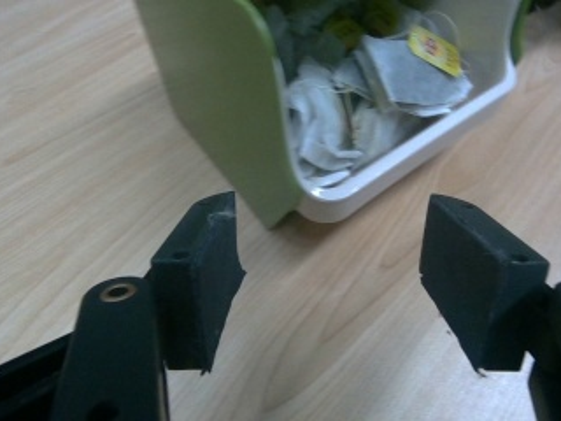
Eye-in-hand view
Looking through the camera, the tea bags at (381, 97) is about 18 cm away.
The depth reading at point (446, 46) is 20 cm.
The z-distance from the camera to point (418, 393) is 17 cm.
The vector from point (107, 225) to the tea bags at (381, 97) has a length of 17 cm.
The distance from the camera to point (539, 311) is 7 cm.
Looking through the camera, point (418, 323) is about 18 cm away.
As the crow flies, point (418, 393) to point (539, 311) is 12 cm.
